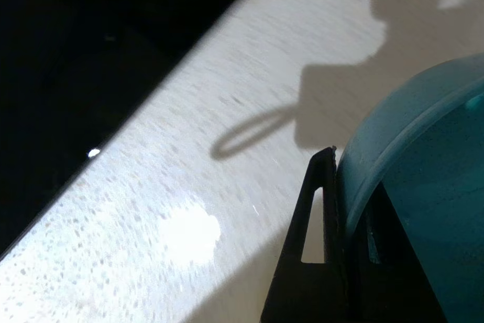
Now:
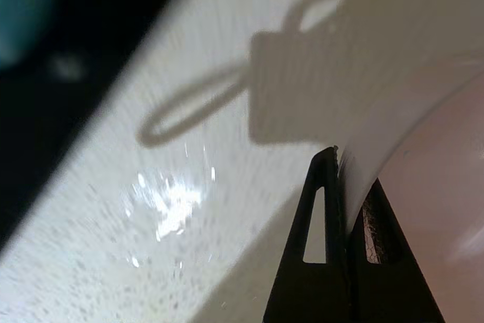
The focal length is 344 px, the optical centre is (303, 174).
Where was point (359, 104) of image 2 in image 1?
[378, 53]
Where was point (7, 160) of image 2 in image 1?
[123, 64]
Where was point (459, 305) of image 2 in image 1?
hidden
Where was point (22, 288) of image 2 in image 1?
[113, 163]
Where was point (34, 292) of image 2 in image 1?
[121, 167]
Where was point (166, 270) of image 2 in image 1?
[220, 165]
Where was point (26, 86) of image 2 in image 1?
[147, 13]
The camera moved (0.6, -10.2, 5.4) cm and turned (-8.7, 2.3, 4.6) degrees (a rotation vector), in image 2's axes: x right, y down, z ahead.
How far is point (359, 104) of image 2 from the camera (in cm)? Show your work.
In image 1: (378, 53)
Lens distortion: small
Corrected for the turn = (378, 53) rotated by (8.7, -2.3, -4.6) degrees = (356, -14)
Disparity in y = -14 − 104 = -118 px
Pixels from centre = -14 − 174 = -188 px
Depth = (focal length × move down − pixels from centre × move ahead) / disparity = (344 × (-10.2) − (-188) × 5.4) / (-118) = (-3508.8 − (-1015.2)) / (-118) = -2493.6 / (-118) = 21.1 cm
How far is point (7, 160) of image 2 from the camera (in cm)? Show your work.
In image 1: (123, 64)
Lens distortion: small
Corrected for the turn = (123, 64) rotated by (8.7, -2.3, -4.6) degrees = (82, 17)
Disparity in y = 17 − 160 = -143 px
Pixels from centre = 17 − 174 = -157 px
Depth = (focal length × move down − pixels from centre × move ahead) / disparity = (344 × (-10.2) − (-157) × 5.4) / (-143) = (-3508.8 − (-847.8)) / (-143) = -2661 / (-143) = 18.6 cm
